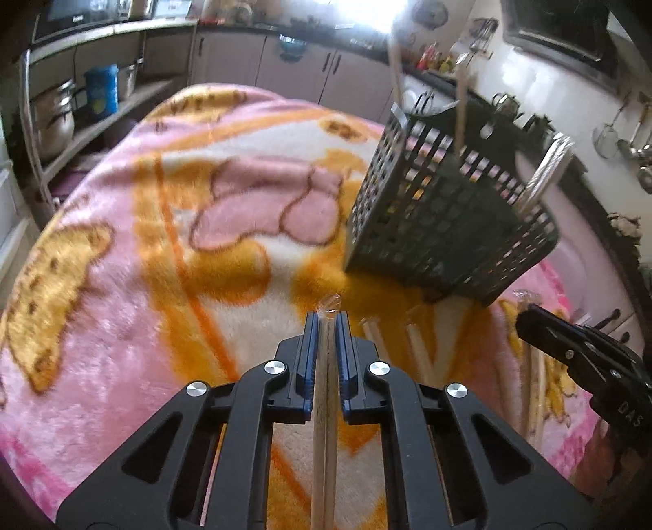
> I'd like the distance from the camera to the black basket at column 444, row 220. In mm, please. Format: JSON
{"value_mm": 162}
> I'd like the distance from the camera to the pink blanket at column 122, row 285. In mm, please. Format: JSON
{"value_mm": 136}
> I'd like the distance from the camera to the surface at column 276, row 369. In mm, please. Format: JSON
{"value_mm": 75}
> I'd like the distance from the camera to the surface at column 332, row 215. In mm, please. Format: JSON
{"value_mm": 244}
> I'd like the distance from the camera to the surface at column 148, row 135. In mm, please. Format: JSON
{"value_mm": 251}
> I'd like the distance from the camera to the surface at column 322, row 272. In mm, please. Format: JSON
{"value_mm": 194}
